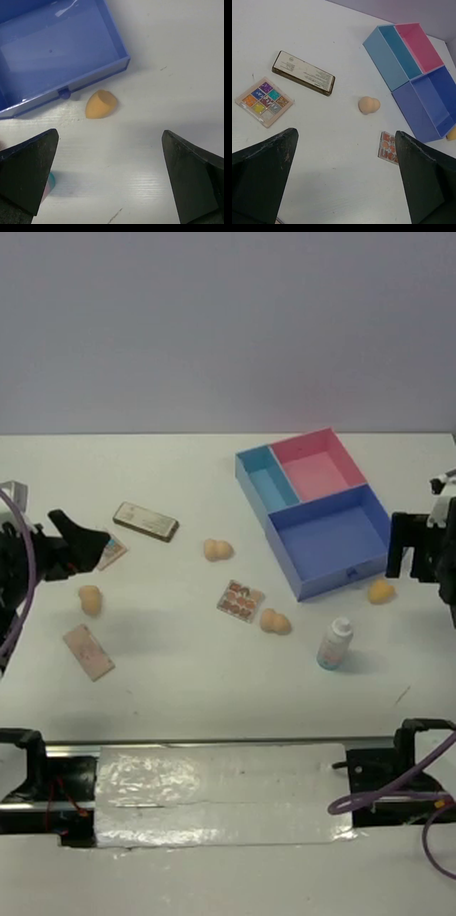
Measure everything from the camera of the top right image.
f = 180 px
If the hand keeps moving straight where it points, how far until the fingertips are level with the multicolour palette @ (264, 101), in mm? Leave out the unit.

143

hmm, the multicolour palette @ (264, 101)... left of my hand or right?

left

